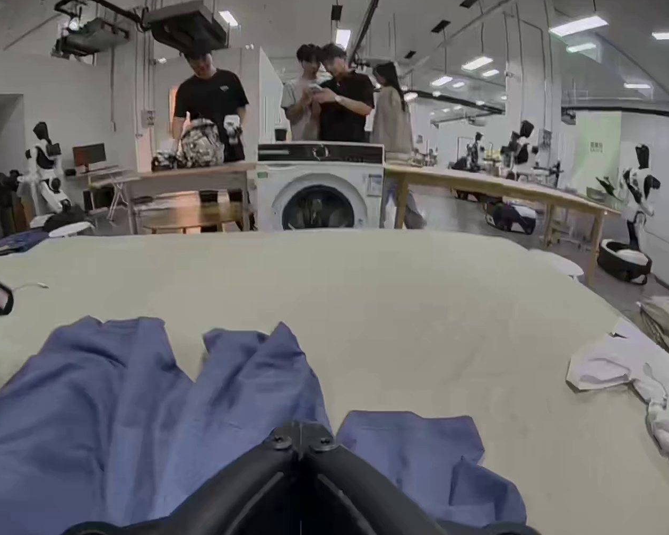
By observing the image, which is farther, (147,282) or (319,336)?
(147,282)

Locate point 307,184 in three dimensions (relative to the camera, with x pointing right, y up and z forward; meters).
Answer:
(-0.117, 0.382, 1.355)

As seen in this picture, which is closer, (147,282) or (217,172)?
(147,282)

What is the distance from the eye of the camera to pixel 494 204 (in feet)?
12.75

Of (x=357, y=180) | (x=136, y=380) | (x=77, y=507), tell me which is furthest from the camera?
(x=357, y=180)

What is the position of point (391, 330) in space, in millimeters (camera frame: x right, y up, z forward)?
(82, -87, 416)

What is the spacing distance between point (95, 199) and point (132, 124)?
171.3 centimetres

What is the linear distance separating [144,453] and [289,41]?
30.048 ft

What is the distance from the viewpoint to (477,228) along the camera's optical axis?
4008 mm

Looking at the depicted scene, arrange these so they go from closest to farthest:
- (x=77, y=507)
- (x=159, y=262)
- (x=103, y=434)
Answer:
(x=77, y=507) < (x=103, y=434) < (x=159, y=262)

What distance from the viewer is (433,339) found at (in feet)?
1.31

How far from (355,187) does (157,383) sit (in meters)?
1.24

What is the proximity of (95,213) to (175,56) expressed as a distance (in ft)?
12.35

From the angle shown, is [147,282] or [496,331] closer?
[496,331]

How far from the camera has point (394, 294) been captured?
0.53 m

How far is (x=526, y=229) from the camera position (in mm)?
3619

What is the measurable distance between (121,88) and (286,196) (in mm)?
5841

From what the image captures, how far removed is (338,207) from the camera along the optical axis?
1427 millimetres

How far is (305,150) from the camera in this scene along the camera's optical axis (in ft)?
4.24

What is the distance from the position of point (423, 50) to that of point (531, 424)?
9.75 metres

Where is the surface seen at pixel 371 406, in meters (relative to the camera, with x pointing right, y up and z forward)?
(0.040, -0.141, 0.285)

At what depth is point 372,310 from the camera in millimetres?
465

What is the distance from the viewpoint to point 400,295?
1.698 ft
